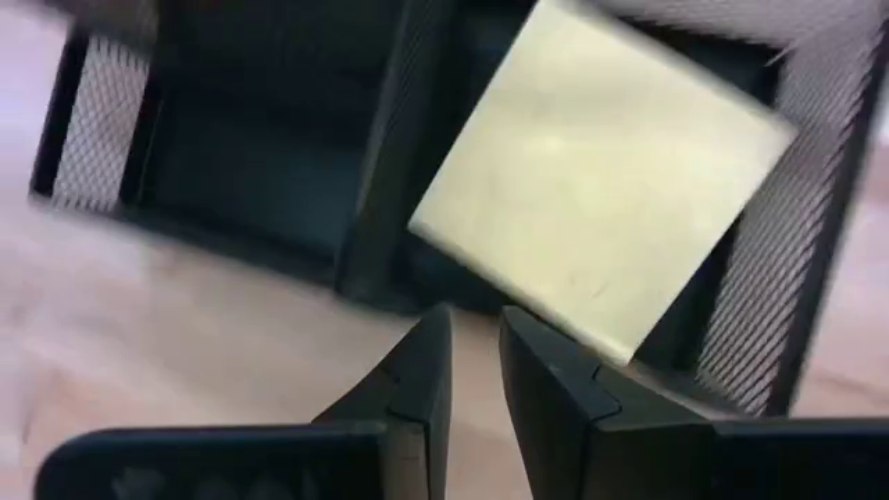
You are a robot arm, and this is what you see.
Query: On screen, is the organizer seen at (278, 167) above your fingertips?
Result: Yes.
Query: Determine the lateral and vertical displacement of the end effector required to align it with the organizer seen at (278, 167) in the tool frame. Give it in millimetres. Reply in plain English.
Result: Move the gripper 71mm to the left and 26mm up.
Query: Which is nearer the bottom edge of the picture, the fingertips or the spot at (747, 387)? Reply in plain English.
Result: The spot at (747, 387) is closer to the bottom edge than the fingertips.
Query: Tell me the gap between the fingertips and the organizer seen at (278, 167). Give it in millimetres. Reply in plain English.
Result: About 103mm from the organizer seen at (278, 167).
